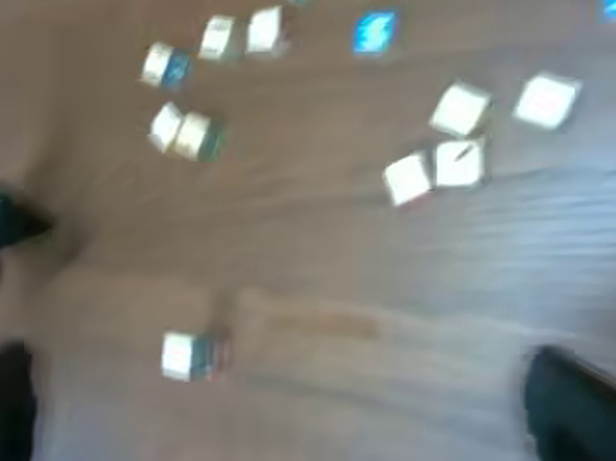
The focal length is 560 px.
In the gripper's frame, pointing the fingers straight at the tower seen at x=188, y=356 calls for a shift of 4in to the left and 12in down.
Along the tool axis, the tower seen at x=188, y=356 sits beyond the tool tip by 12in.
